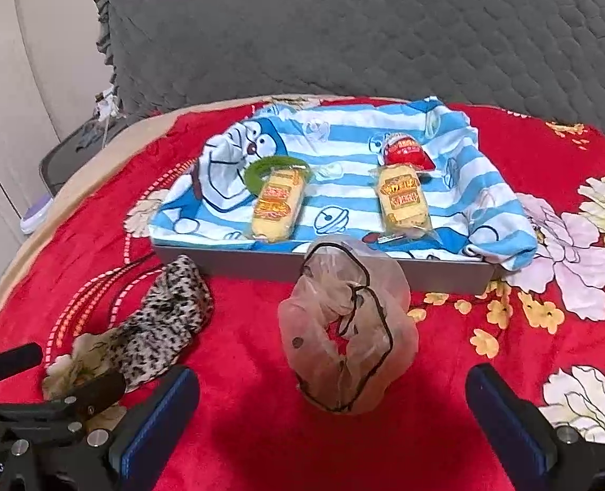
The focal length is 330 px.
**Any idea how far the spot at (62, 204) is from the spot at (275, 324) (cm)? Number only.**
48.3

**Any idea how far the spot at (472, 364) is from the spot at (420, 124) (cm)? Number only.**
29.4

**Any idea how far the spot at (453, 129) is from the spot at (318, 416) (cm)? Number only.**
32.2

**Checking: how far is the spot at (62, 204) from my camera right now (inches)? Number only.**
18.1

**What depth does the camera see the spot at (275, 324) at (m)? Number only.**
0.243

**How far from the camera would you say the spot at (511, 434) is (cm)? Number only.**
6.5

